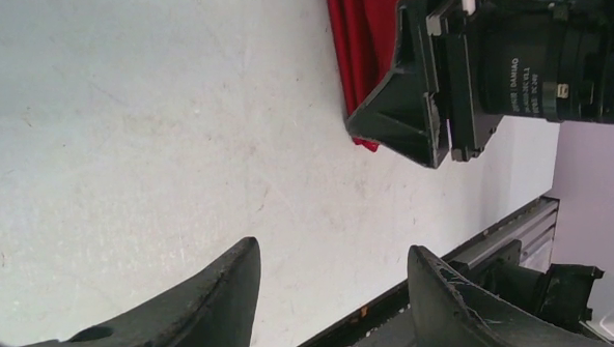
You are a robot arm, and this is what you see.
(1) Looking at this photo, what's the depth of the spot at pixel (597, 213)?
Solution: 0.74 m
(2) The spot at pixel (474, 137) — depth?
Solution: 0.24 m
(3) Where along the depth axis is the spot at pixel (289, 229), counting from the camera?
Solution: 0.30 m
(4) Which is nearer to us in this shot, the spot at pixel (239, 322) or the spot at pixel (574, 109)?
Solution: the spot at pixel (239, 322)
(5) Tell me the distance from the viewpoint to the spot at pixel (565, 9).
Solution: 0.20 m
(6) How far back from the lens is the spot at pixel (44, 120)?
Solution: 0.19 m
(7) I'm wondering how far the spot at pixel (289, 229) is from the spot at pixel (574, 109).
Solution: 0.18 m
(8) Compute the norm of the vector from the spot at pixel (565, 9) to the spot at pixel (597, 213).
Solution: 0.68 m
